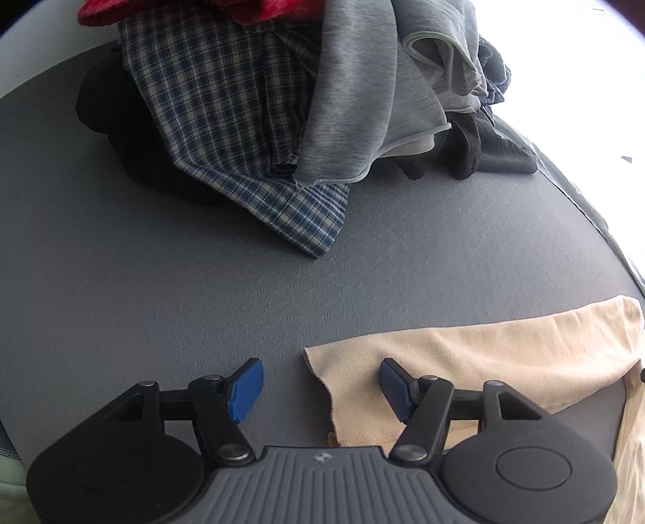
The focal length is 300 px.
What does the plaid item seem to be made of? It seems to be made of woven fabric, perhaps cotton.
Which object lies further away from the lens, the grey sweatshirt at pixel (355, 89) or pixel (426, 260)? Pixel (426, 260)
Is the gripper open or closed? The gripper is open, with its two blue-tipped fingers apart.
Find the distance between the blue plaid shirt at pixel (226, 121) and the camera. 15.3 cm
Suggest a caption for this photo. A black gripper with blue fingertips reaches over a grey surface strewn with clothes.
